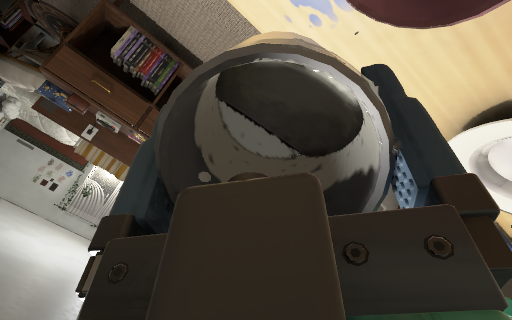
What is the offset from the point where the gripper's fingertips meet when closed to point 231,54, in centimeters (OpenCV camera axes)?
(-1.3, -0.2, -5.1)

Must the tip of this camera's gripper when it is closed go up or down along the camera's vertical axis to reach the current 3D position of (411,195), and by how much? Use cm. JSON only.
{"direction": "down", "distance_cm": 3.4}

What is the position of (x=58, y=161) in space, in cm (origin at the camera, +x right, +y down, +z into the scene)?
(-374.2, 2.8, 553.9)

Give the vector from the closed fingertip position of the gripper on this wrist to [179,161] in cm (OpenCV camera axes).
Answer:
(-3.3, 2.6, -2.4)

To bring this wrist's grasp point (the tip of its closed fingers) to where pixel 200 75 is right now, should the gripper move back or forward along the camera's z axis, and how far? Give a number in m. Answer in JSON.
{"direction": "back", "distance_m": 0.049}

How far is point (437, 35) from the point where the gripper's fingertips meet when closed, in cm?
15.1

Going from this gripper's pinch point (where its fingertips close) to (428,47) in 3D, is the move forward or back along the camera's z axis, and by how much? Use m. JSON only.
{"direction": "forward", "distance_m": 0.085}

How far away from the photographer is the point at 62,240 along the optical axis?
4.78 m

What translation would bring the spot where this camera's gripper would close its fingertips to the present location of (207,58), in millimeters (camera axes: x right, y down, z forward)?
(-355, -703, 1973)

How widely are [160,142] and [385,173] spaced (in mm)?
66

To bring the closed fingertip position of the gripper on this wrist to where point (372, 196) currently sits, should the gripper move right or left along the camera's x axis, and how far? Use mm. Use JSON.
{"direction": "right", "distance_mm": 29}

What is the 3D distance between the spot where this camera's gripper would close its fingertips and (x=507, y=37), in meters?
0.16

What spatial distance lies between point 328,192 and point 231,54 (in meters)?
0.07

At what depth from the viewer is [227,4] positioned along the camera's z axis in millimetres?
1519

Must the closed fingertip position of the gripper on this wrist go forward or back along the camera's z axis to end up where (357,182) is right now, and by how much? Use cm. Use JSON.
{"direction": "back", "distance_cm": 2.3}

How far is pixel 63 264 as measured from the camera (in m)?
3.82

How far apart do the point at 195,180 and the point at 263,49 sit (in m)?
0.06

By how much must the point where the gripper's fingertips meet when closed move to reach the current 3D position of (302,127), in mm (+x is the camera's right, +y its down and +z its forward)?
(15, 10, 9)

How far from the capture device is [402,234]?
0.06 metres

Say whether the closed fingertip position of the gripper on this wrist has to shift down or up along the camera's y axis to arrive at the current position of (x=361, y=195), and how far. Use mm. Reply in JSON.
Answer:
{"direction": "down", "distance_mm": 37}
